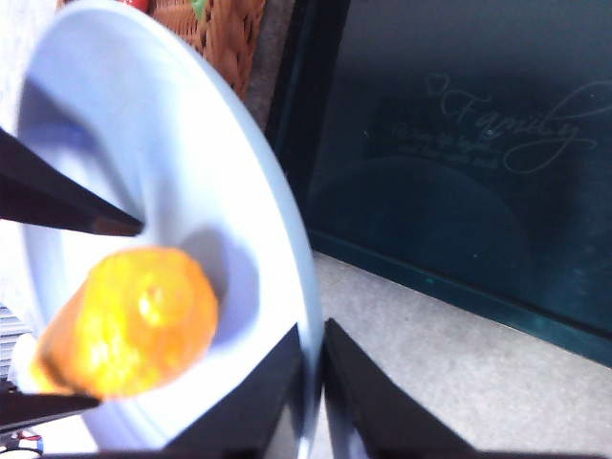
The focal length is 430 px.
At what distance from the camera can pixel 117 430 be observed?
0.171m

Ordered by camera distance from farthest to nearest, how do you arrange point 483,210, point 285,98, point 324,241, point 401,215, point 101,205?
point 285,98 → point 324,241 → point 401,215 → point 483,210 → point 101,205

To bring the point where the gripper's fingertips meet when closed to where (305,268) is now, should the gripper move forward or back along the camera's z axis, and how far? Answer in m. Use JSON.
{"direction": "back", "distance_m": 0.030}

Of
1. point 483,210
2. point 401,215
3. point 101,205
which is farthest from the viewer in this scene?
point 401,215

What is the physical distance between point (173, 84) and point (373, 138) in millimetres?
129

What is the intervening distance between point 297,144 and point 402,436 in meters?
0.217

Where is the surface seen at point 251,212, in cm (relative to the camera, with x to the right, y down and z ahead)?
(-1.9, -0.5, 12.9)

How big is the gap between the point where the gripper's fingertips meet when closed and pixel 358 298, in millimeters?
117

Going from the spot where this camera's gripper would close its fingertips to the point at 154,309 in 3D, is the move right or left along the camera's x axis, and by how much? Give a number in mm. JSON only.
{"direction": "left", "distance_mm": 47}

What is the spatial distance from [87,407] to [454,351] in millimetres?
155

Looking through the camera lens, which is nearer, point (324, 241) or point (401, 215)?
point (401, 215)

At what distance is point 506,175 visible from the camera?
7.60 inches

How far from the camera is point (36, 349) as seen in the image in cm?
18.0

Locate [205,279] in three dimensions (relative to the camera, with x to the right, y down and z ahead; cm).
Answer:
(-3.6, 1.7, 14.3)

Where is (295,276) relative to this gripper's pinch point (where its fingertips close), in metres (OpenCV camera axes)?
(-0.005, -0.019, -0.032)

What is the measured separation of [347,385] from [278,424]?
0.015 m

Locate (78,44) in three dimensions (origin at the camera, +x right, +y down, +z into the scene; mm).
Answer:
(-76, -59, 140)

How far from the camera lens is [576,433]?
0.175 m

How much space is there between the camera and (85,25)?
0.425 feet

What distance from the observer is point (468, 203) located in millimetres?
202

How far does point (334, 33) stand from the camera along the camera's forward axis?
10.03 inches

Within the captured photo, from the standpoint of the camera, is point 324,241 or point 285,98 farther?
point 285,98

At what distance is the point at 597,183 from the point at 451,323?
0.282 feet

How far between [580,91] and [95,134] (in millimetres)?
197

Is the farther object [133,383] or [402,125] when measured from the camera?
[402,125]

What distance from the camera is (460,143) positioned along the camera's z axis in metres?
0.206

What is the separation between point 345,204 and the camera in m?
0.243
